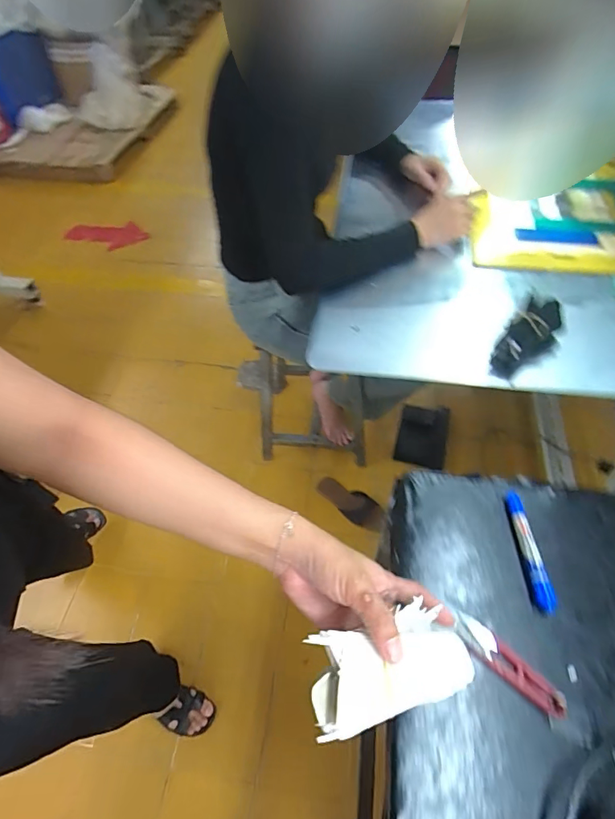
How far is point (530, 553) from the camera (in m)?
0.520
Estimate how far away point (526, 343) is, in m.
0.610
